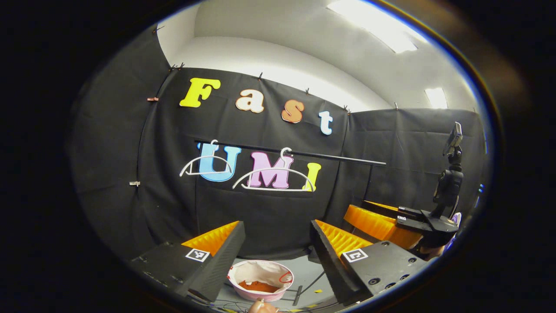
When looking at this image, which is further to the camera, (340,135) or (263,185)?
(340,135)

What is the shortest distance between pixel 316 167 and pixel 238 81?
114.5cm

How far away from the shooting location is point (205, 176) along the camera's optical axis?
925 mm

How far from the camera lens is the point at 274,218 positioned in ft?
3.653

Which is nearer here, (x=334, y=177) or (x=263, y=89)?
(x=263, y=89)

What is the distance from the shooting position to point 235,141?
3.332 feet

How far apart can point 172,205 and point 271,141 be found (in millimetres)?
1040

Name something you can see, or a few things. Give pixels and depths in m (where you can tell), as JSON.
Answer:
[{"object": "laundry hamper", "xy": [260, 278]}, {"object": "rail", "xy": [305, 154], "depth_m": 0.554}]

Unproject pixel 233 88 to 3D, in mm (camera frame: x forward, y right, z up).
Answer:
(1001, -384, 680)

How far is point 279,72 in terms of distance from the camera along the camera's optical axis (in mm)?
1406

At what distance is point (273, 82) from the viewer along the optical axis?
3.730ft

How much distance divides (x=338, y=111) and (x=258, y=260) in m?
1.717

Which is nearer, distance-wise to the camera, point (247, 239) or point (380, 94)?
point (247, 239)

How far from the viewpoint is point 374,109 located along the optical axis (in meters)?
1.894

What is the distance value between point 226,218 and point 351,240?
3.642ft

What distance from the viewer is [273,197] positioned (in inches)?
43.59

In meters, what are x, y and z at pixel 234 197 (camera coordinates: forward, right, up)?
(1.001, -0.335, -0.341)

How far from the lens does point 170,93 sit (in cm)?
78.5
